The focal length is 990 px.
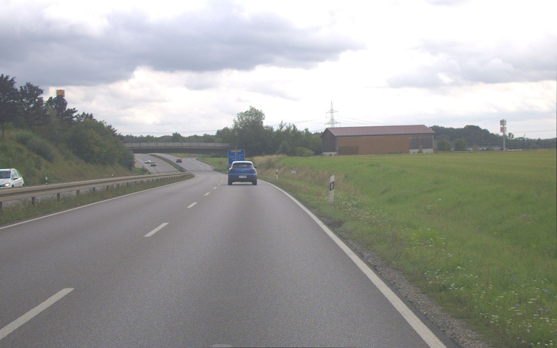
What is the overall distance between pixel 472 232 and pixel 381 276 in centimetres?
951

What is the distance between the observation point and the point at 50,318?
9434 mm

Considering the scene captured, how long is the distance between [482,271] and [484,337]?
534cm

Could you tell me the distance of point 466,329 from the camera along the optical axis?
9.13 m

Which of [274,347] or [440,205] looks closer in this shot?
[274,347]

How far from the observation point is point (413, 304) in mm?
10462

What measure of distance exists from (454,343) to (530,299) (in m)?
1.97

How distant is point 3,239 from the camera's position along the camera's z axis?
1896cm

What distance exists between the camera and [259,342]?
323 inches

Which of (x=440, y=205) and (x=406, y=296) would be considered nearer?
(x=406, y=296)

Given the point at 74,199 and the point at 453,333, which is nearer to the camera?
the point at 453,333

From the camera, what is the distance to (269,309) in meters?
9.98

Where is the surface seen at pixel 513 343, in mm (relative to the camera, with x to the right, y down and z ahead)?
(1923, 1402, 8088)

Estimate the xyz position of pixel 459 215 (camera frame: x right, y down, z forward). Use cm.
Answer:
(486, 118, 2638)

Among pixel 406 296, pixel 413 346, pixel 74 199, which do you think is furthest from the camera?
pixel 74 199

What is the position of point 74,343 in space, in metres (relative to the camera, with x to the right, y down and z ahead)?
(-1.66, 1.41, 8.14)

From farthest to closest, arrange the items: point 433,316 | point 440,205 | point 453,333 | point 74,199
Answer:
1. point 74,199
2. point 440,205
3. point 433,316
4. point 453,333

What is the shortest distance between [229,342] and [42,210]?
2080 centimetres

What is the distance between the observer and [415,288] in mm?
12051

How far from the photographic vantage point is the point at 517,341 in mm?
8207

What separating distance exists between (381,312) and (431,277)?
107 inches

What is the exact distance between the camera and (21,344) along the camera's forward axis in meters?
8.09

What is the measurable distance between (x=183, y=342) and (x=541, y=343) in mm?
2896
